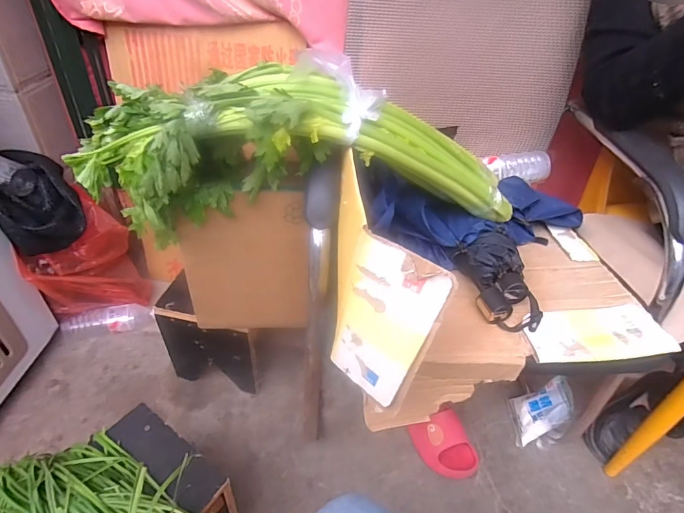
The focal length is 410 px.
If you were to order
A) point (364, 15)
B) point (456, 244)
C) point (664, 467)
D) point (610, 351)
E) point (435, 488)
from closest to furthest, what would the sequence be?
point (610, 351)
point (456, 244)
point (364, 15)
point (435, 488)
point (664, 467)

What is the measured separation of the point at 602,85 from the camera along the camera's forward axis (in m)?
0.666

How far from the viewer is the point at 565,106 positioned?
0.831 metres

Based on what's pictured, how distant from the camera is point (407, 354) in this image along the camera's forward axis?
0.424 m

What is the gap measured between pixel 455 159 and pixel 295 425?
647 millimetres

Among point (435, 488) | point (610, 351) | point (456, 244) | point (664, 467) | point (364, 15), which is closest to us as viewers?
point (610, 351)

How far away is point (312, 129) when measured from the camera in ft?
1.574

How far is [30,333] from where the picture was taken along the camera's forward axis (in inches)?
34.41

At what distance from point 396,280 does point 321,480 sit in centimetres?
61.5

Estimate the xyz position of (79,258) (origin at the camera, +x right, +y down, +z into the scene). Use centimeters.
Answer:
(-59.4, 0.5, 93.6)

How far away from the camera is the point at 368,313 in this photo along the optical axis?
43.0 centimetres

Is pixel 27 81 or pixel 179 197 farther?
pixel 27 81

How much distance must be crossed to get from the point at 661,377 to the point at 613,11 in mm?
670

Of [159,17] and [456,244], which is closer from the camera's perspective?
[456,244]

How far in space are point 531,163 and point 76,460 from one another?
3.037 feet

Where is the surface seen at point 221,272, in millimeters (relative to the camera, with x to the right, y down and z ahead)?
(-203, 27, 693)

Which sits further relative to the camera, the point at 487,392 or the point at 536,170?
the point at 487,392

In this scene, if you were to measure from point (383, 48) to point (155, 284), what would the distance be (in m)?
0.849

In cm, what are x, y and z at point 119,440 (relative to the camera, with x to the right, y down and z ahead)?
(-32.6, 26.9, 60.4)

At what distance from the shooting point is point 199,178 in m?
0.594

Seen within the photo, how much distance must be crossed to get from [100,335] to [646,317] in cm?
110.1

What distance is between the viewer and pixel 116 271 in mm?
1030

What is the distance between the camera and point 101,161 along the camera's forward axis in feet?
1.660
